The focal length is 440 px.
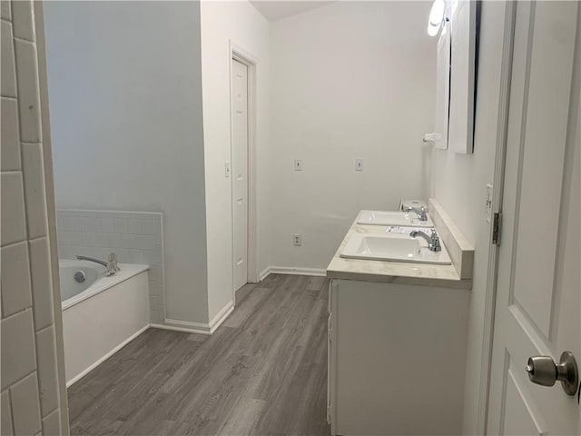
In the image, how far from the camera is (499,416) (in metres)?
1.25

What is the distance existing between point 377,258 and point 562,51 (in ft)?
4.16

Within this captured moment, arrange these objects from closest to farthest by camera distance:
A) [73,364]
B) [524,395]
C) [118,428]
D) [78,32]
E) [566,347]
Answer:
[566,347]
[524,395]
[118,428]
[73,364]
[78,32]

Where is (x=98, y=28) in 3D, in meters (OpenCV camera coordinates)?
(-1.31, -1.29, 3.03)

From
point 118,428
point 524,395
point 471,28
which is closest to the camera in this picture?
point 524,395

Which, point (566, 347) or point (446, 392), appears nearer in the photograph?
point (566, 347)

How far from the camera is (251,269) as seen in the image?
4262 millimetres

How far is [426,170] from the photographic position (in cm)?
407

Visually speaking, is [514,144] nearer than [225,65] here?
Yes

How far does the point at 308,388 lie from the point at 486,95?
1.71m

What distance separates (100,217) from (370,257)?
6.93ft

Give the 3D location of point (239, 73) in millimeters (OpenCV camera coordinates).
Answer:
(-439, -1240, 3803)

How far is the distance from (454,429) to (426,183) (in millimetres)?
2617

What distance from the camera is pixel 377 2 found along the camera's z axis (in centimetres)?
401

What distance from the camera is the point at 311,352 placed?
2836 millimetres

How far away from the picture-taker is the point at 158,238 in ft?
10.2

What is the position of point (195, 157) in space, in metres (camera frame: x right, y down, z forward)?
(-0.63, -0.40, 2.95)

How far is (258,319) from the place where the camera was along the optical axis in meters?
3.37

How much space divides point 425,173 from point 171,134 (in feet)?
7.61

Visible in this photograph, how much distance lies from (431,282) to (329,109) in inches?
110

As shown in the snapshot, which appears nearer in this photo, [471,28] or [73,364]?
[471,28]

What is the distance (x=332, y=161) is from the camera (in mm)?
4297

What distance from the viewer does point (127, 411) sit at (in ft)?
7.22
